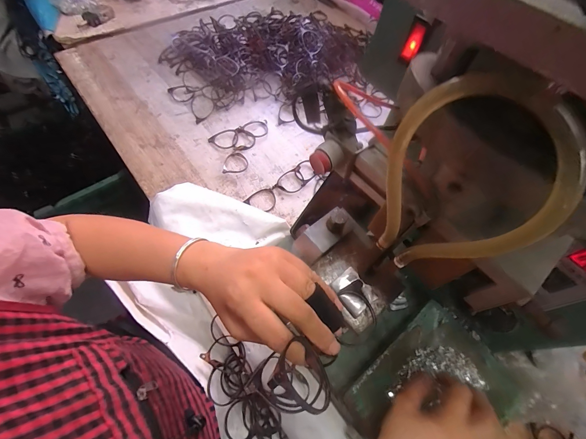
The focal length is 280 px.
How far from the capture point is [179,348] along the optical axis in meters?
0.414

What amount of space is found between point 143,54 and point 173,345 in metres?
0.717

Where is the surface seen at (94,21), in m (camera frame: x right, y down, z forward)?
(-0.532, -0.532, 0.749)

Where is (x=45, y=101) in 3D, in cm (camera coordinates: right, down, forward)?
(-99.8, -47.3, 112.1)

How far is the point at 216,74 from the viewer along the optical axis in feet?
2.284

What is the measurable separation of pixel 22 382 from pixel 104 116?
63.8cm

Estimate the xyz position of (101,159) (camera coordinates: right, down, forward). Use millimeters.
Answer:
(-714, -224, 1038)

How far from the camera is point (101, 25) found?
75.2 centimetres

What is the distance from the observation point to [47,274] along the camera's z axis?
0.280 m

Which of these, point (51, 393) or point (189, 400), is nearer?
point (51, 393)

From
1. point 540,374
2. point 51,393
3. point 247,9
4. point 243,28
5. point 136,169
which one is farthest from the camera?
point 247,9

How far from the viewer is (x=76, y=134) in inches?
41.98

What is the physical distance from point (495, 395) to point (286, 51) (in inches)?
31.27

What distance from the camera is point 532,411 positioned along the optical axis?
43.5cm

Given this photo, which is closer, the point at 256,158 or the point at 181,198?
the point at 181,198

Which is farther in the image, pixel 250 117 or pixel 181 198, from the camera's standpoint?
pixel 250 117

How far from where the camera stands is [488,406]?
0.319 meters

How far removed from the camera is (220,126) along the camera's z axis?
25.77 inches

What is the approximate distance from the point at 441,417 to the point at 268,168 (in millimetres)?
486

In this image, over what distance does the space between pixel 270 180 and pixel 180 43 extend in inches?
18.01

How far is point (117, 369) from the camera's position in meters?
0.261

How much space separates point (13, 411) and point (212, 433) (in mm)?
224

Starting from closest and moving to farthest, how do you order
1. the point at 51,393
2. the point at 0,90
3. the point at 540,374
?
1. the point at 51,393
2. the point at 540,374
3. the point at 0,90
